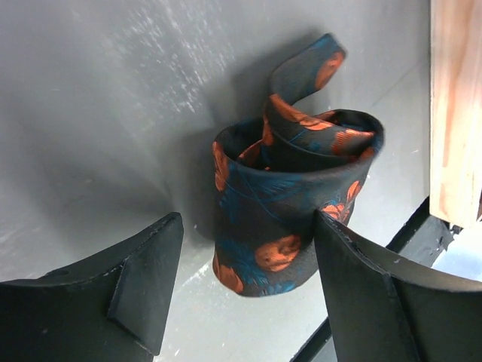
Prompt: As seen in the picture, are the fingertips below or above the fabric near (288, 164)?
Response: below

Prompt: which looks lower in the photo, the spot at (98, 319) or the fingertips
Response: the spot at (98, 319)

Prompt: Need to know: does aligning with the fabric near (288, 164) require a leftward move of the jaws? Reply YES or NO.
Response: NO

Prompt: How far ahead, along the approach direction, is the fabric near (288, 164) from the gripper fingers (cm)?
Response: 1.3 centimeters

